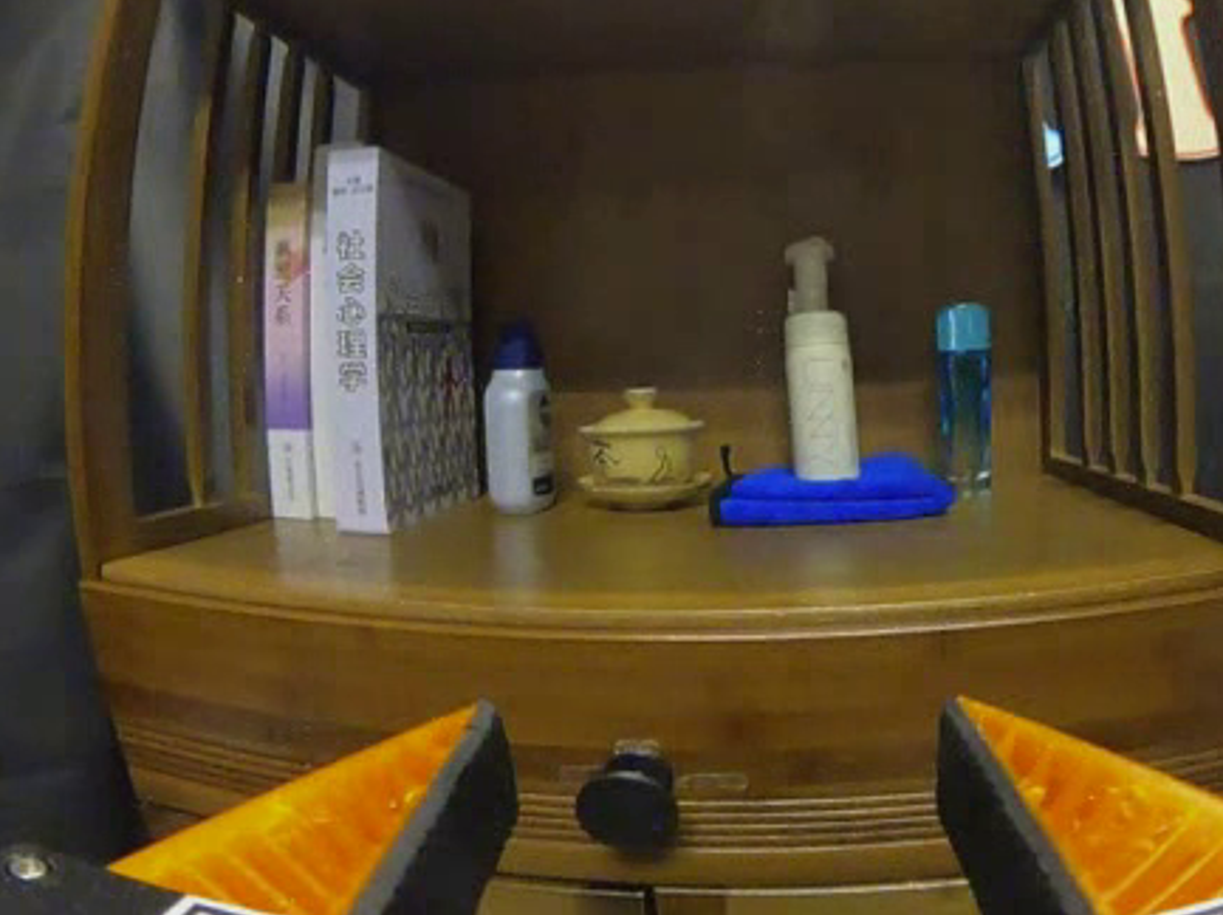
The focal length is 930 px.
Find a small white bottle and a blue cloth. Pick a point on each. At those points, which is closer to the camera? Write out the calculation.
Small white bottle: at (817, 334), depth: about 60.9 cm
Blue cloth: at (891, 495), depth: about 51.9 cm
Comparison: 51.9 < 60.9
Answer: blue cloth
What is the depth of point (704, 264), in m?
0.70
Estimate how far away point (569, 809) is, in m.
0.33
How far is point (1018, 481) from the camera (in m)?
0.62
